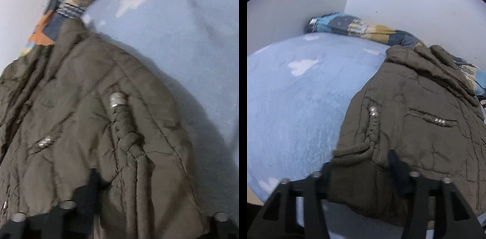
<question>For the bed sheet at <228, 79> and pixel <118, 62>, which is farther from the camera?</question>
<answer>The farther one is pixel <118, 62>.</answer>
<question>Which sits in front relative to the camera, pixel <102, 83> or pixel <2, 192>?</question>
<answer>Should be pixel <102, 83>.</answer>
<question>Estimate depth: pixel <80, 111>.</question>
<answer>Pixel <80, 111> sits about 150 millimetres away.</answer>
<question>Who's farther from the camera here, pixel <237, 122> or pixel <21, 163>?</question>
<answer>Pixel <21, 163>, by depth.</answer>
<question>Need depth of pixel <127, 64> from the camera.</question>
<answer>Close to 144 millimetres.</answer>
